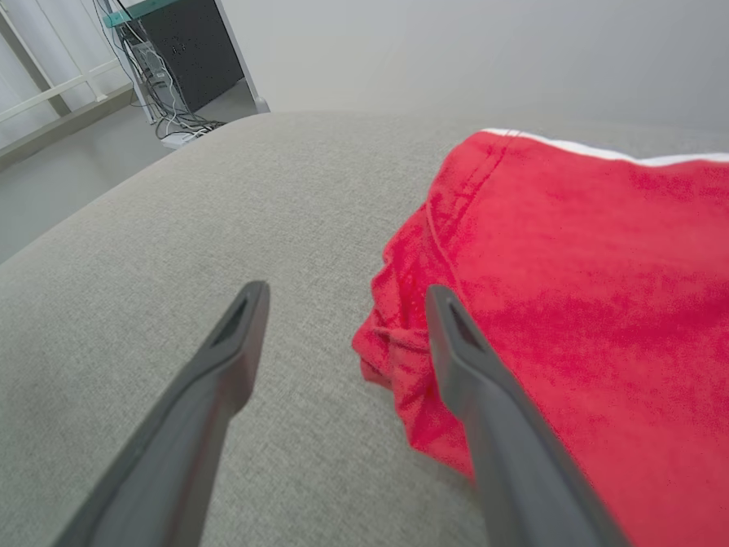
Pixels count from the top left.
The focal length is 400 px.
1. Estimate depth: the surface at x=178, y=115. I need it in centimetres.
About 197.0 centimetres.
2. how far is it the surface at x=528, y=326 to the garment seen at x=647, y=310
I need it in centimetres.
About 3.4 centimetres apart.
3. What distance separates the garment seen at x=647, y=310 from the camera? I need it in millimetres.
119 millimetres from the camera.
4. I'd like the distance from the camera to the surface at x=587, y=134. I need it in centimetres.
30.6 centimetres or so.
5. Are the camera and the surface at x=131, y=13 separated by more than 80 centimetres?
yes
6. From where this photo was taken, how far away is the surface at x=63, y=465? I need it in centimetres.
It's roughly 18.2 centimetres from the lens.
